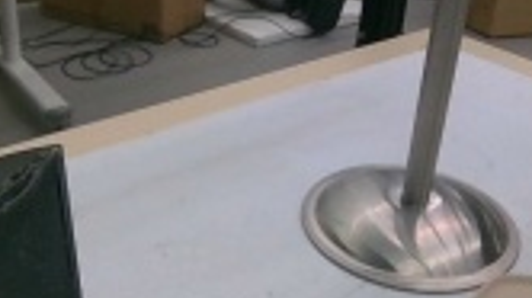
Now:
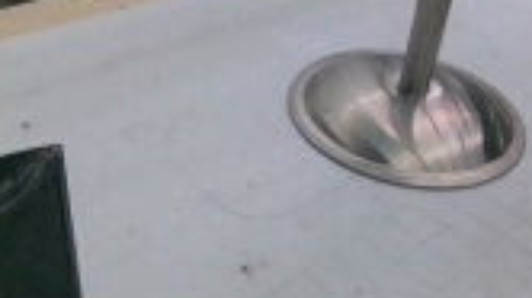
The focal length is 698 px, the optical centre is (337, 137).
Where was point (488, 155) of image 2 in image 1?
[486, 259]
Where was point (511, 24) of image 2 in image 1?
[503, 135]
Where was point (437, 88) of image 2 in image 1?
[437, 198]
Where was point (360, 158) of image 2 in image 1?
[369, 267]
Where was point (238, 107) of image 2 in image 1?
[257, 222]
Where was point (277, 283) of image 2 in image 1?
out of view
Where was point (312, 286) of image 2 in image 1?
out of view
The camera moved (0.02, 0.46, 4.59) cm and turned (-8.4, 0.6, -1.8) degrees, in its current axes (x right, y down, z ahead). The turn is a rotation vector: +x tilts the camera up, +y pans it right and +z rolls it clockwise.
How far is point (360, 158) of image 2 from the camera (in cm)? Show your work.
In image 1: (369, 267)
Lens distortion: small
Corrected for the turn = (369, 267) rotated by (8.4, -0.6, 1.8) degrees = (359, 164)
Disparity in y = 164 − 158 = 6 px, too small to triangulate
Depth ≈ 39.0 cm
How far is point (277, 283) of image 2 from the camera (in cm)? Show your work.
In image 1: out of view, so can't triangulate
Depth ≈ 31.3 cm
